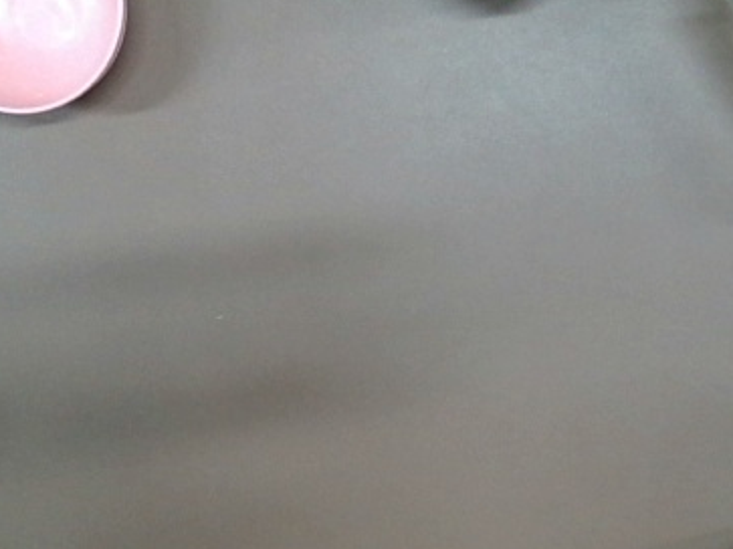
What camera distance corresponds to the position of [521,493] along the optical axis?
0.572 metres

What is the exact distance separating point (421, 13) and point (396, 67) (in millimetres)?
38

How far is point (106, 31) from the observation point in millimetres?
506

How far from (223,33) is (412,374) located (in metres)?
0.267

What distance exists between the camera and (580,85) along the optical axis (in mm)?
524

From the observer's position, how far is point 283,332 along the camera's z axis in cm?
55.8

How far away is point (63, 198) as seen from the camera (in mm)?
548

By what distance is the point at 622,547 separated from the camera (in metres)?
0.576

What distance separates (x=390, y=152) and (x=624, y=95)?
0.161 meters

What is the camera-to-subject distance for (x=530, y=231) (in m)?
0.540

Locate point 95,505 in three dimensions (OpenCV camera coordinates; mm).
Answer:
(-204, 174, 584)

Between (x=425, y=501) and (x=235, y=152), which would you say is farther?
(x=425, y=501)

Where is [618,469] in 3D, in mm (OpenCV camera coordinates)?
(187, 144, 566)

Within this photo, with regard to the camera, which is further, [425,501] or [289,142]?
[425,501]

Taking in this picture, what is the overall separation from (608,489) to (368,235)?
26.0 cm

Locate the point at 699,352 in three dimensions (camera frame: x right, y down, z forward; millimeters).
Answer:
(239, 56, 550)

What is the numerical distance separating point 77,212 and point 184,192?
77 millimetres

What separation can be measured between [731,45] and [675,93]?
47 mm

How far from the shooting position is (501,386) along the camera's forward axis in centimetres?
55.9

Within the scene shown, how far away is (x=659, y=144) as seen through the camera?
528 mm
